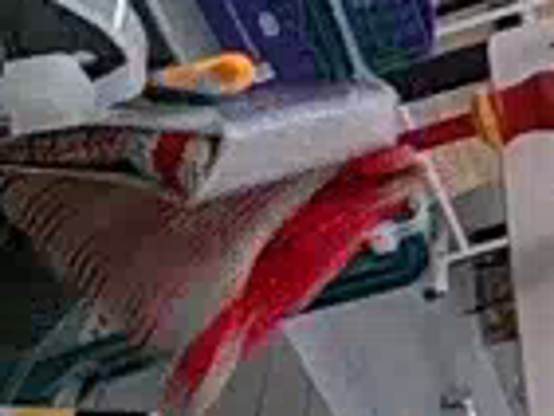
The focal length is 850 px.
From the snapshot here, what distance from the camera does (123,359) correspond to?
0.892 ft

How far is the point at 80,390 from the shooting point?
0.27 metres

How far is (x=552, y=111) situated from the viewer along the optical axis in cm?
30.3

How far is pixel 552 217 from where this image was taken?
363mm

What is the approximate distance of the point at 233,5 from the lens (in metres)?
2.61

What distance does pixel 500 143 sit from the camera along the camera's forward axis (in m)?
0.31
